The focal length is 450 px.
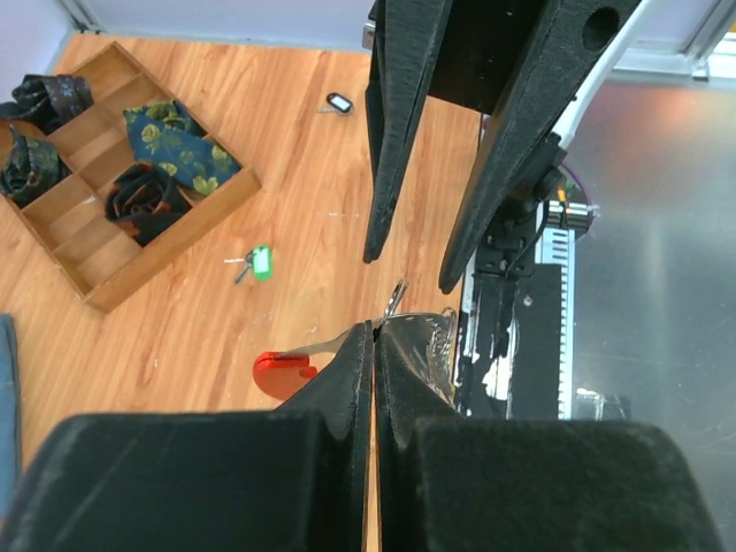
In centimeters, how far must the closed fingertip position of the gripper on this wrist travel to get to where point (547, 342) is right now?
42.3

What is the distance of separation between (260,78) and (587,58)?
68.2 centimetres

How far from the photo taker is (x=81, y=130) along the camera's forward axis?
2.108 feet

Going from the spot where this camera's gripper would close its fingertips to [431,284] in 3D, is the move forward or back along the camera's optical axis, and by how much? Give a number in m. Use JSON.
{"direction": "forward", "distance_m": 0.405}

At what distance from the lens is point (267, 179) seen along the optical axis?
2.061 ft

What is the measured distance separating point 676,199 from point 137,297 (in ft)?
2.33

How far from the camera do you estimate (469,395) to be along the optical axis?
50.3 cm

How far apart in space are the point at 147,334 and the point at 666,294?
2.073ft

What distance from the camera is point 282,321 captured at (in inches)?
21.66

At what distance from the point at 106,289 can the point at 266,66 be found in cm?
41.9

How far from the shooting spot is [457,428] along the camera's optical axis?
0.112 feet

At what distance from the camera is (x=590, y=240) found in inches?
22.14

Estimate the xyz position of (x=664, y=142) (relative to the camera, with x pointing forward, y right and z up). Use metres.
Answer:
(0.609, 0.396, 0.189)

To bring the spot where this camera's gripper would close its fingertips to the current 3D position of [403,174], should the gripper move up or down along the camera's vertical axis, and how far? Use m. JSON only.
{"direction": "up", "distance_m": 0.050}

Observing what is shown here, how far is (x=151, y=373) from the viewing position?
537 mm

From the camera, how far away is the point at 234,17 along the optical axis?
0.75 meters

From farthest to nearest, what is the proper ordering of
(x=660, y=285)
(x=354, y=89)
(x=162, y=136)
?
(x=354, y=89)
(x=162, y=136)
(x=660, y=285)

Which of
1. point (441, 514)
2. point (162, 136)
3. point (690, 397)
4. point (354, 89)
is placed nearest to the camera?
point (441, 514)

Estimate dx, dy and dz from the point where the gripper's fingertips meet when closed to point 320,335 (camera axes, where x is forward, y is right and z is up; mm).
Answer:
(391, -65, -48)

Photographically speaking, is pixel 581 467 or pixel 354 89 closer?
pixel 581 467

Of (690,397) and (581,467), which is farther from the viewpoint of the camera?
(690,397)

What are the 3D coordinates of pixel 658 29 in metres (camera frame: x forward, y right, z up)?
(0.642, 0.410, 0.363)

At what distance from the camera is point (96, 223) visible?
573mm

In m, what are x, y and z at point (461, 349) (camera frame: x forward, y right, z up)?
(0.523, 0.101, -0.080)

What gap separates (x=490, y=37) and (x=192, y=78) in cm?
69.4

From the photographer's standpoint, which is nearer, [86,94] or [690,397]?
[690,397]

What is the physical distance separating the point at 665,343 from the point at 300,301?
1.407ft
